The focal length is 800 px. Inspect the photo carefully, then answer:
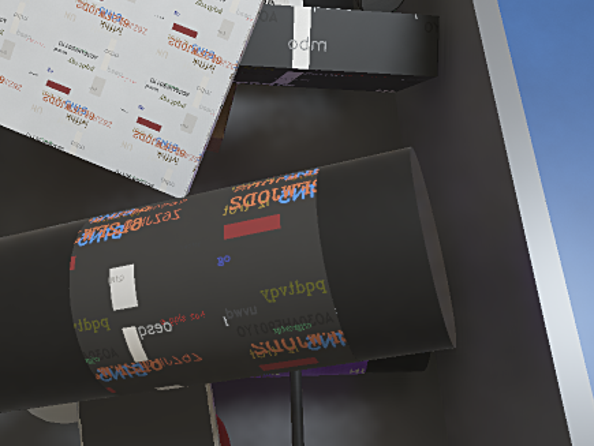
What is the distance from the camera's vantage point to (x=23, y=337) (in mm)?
352

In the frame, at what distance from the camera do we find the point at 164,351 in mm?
343

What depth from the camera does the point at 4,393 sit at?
1.209ft

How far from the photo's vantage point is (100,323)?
0.343m

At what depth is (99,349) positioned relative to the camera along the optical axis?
347 millimetres

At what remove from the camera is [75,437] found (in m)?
0.558

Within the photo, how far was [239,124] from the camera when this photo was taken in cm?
66.8

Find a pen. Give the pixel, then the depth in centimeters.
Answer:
(298, 437), 48.1 centimeters

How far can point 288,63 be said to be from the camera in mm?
498
